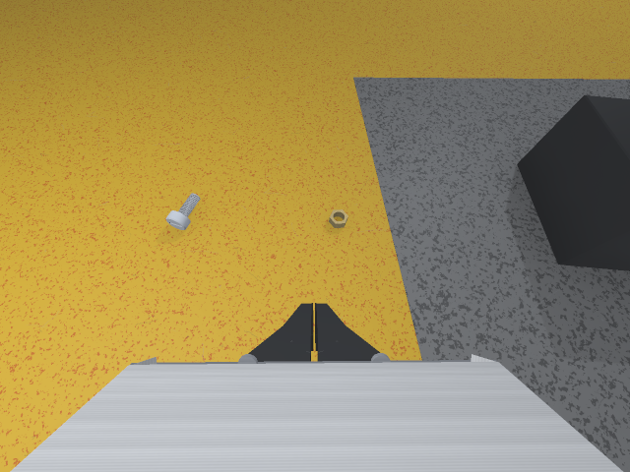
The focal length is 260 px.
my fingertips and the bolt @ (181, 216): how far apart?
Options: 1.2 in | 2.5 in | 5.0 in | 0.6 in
5.0 in
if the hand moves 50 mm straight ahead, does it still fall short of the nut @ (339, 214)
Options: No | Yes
Yes
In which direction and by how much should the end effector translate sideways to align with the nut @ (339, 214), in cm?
right 2.0 cm
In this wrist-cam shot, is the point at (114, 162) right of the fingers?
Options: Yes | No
No
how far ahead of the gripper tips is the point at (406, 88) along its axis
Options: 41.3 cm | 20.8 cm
20.8 cm
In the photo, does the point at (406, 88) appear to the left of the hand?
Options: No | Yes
No
